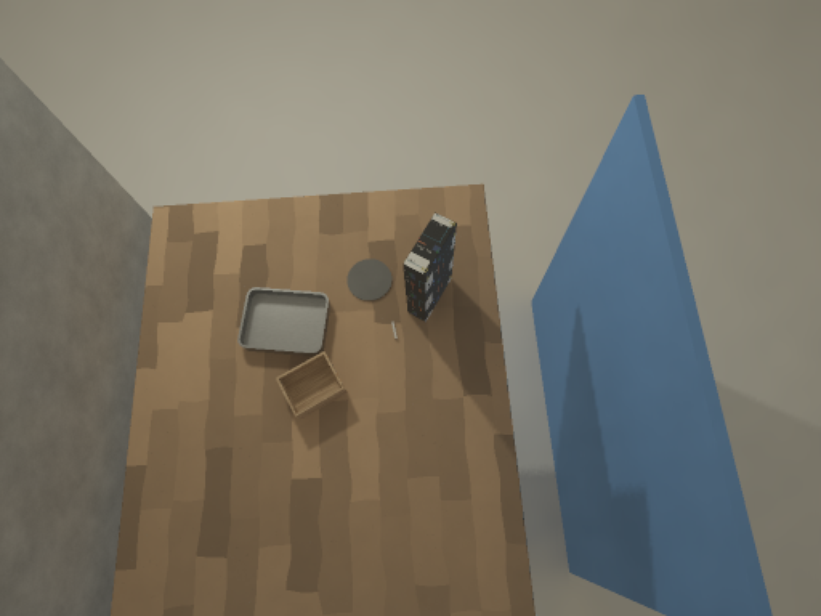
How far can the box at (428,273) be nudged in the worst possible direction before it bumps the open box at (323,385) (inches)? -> 7
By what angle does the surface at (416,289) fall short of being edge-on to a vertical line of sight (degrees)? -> 0
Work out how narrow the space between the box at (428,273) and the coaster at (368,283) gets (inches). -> 2
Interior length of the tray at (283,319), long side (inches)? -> 6
